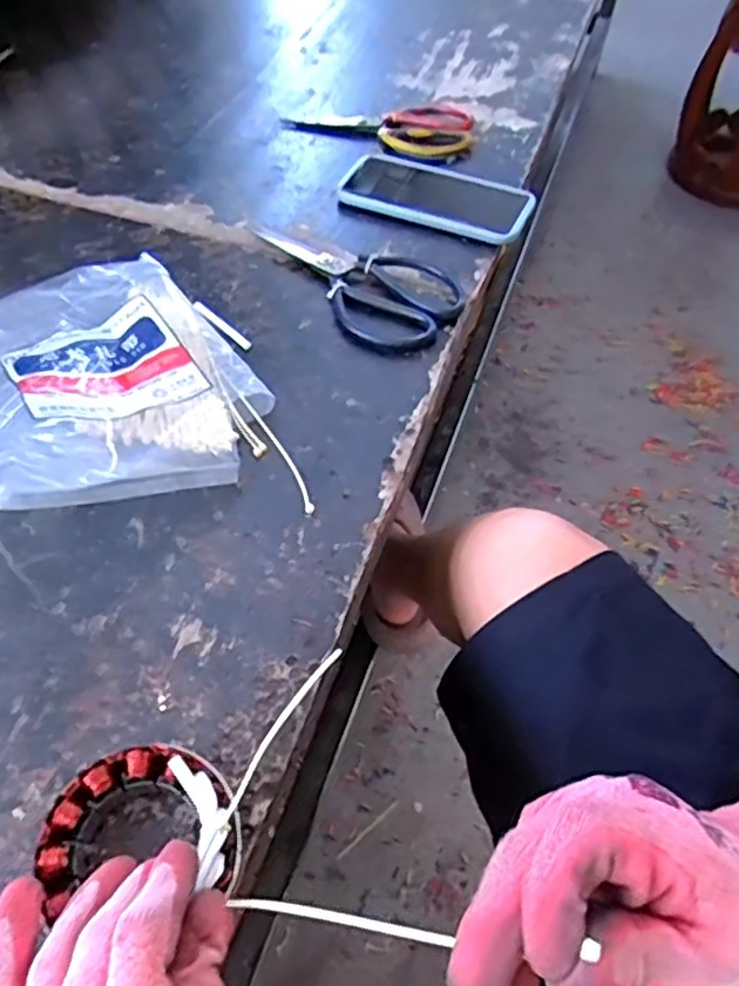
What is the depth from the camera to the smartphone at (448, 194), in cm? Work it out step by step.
Opposite edges: (345, 173), (525, 222)
Actual span across the line of sight ≈ 17.4 cm
Apparent span = √((525 - 345)² + (222 - 173)²) = 187 px
Focal length ≈ 710 px
Depth = focal length · actual span / apparent span = 710 · 17.4 / 187 = 66.1 cm
